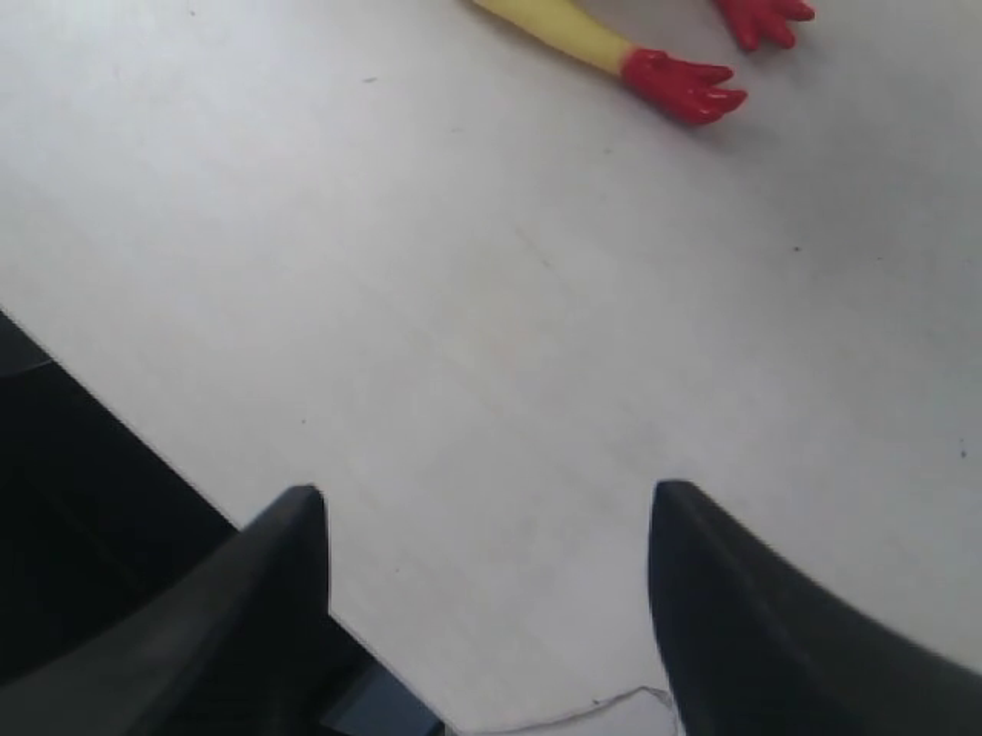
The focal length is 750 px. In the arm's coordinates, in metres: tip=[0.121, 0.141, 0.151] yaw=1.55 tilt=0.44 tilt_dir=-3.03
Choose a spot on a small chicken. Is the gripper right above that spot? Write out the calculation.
Small chicken: at (683, 88)
Going straight down, the gripper lands at: (505, 454)
Error right in the picture ≈ 0.065 m
Error up in the picture ≈ 0.138 m
Picture right, in the arm's axes = (cos(yaw), sin(yaw)) = (cos(1.55), sin(1.55)) = (0.021, 1.000)
Picture up, in the arm's axes = (-sin(yaw), cos(yaw)) = (-1.000, 0.021)
Move = error right * picture right + error up * picture up = 0.065 * (0.021, 1.000) + 0.138 * (-1.000, 0.021) = (-0.137, 0.068) m
Target = tip + move = (0.121, 0.141) + (-0.137, 0.068) = (-0.016, 0.209) m
Distance to move = sqrt((-0.137)^2 + 0.068^2) = 0.153 m
Lined up (within 0.02 m)? 0.153 >= 0.02, so no
